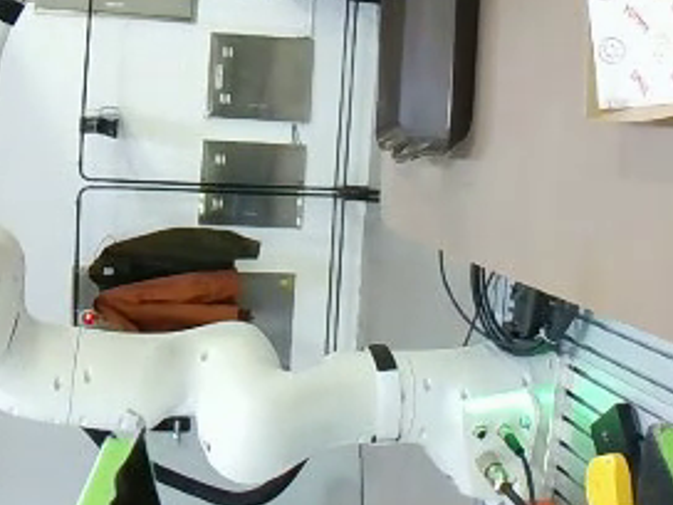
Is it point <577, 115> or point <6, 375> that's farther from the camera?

point <6, 375>

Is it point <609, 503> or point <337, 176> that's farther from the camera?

point <337, 176>

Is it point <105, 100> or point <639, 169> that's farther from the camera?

point <105, 100>

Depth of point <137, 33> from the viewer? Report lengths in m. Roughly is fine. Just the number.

4.15

